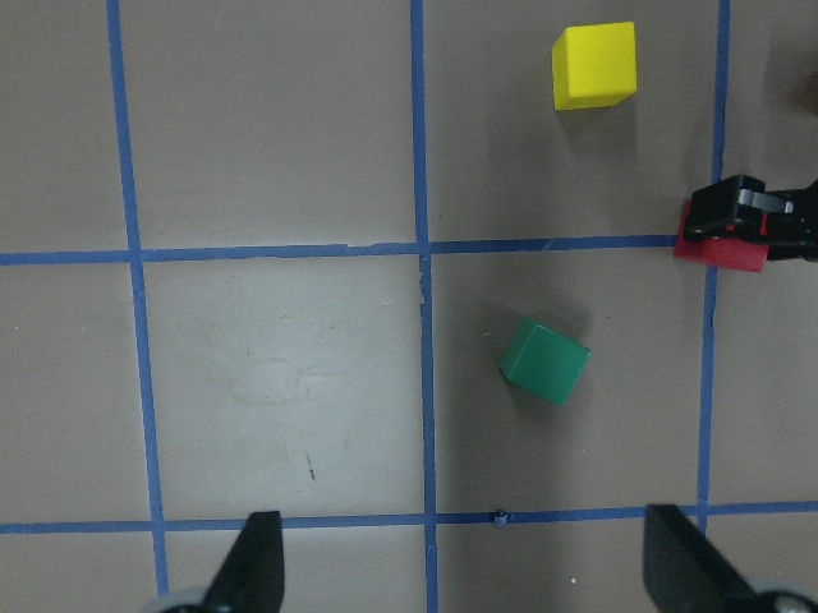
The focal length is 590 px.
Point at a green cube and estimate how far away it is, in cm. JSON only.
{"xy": [543, 363], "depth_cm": 45.2}
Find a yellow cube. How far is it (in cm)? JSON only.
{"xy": [592, 56], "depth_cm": 42.5}
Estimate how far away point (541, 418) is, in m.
0.510
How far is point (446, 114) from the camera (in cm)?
47.6
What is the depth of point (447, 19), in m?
0.467
